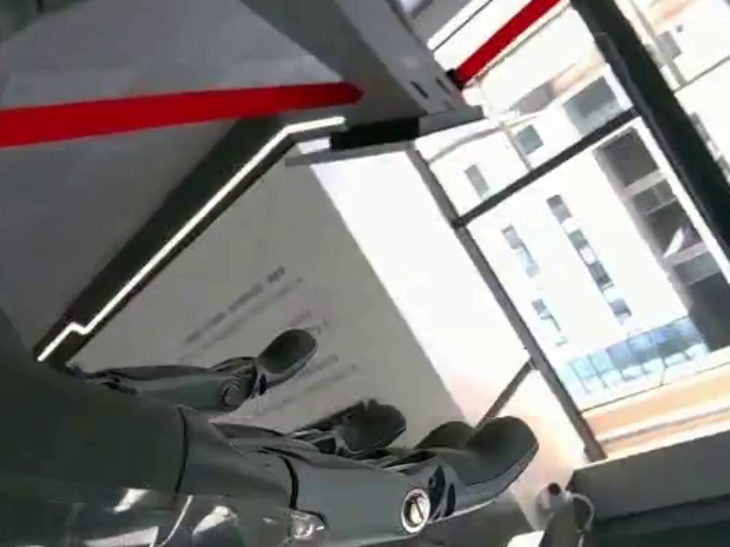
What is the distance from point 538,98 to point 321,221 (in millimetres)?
1522

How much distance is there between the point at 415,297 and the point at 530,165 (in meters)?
1.184

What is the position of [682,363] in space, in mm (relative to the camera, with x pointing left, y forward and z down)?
(-1966, 3643, 562)

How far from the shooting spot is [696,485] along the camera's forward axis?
3135 millimetres

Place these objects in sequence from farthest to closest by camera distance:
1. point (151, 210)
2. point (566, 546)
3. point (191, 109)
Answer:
point (151, 210), point (566, 546), point (191, 109)

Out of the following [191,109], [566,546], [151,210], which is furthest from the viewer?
[151,210]

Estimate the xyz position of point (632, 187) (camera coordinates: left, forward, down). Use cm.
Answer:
(-157.3, 349.0, -50.7)

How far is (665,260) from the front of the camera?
11.553 feet

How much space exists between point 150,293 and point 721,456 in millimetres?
3655

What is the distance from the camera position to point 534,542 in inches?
110.26

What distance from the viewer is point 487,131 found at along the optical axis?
380.2cm

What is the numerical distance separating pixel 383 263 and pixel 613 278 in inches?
60.02

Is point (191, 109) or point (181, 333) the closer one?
point (191, 109)

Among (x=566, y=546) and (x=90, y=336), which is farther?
(x=90, y=336)

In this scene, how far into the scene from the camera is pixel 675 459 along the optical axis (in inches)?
124.95

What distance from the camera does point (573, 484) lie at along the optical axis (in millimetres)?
3495

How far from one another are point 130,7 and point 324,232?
155.7 cm

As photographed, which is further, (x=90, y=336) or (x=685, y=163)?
(x=90, y=336)

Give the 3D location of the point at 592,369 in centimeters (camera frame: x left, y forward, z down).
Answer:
(-151.6, 394.0, 64.1)

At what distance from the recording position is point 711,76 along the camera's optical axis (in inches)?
116.09

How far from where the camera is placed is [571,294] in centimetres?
386.5

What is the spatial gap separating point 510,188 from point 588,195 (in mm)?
468

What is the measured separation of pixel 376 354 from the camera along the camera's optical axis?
10.767ft
